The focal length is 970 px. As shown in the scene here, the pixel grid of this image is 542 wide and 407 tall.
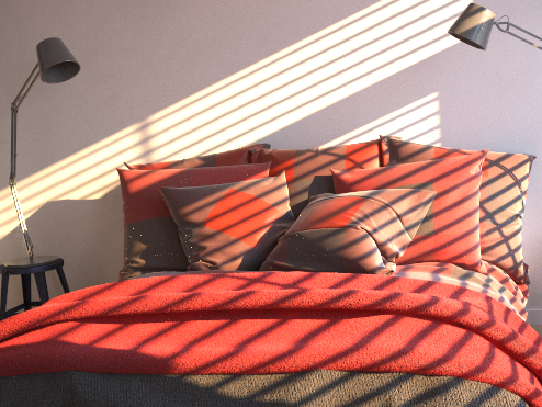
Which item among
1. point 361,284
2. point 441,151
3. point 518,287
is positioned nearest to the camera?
point 361,284

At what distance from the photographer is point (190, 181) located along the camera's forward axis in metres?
4.71

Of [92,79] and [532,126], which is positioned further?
[92,79]

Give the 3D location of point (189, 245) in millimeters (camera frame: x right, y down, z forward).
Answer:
(-364, 189, 4399)

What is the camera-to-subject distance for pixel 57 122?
5.42 metres

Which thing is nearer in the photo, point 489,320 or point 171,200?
point 489,320

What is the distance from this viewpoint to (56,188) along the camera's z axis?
548 cm

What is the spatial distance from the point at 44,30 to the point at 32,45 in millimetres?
109

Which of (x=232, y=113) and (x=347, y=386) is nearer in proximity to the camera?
(x=347, y=386)

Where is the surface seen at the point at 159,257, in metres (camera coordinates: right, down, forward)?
(-0.51, 0.25, 4.53)

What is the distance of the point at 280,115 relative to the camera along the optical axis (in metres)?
5.12

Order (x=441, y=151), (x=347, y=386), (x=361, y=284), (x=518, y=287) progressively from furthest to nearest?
1. (x=441, y=151)
2. (x=518, y=287)
3. (x=361, y=284)
4. (x=347, y=386)

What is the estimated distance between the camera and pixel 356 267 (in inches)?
155

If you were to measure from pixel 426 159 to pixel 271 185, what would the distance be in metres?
0.75

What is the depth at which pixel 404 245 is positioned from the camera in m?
4.16

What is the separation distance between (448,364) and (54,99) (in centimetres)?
327

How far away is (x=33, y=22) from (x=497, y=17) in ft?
8.06

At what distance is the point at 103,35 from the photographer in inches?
209

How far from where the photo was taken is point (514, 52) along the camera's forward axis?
4785 millimetres

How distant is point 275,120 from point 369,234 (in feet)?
4.25

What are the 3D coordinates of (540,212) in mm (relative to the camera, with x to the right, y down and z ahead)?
(1369, 43, 4853)

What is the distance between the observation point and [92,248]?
18.0 ft

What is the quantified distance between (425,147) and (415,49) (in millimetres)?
537
